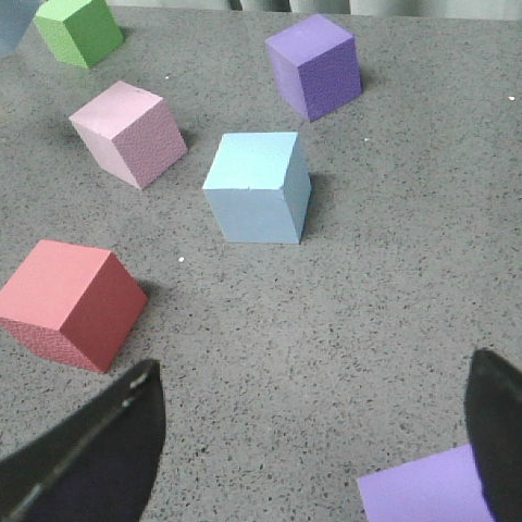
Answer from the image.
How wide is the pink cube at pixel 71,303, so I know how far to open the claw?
I'd estimate 8.3 centimetres.
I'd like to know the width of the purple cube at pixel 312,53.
Maybe 8.1 centimetres.
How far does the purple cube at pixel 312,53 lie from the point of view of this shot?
Roughly 45.9 centimetres from the viewpoint.
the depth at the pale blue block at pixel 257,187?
Roughly 36.6 centimetres from the viewpoint.
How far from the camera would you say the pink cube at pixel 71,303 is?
33.2 centimetres from the camera.
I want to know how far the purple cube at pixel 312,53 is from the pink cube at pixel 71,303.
Around 28.0 centimetres, point to point.
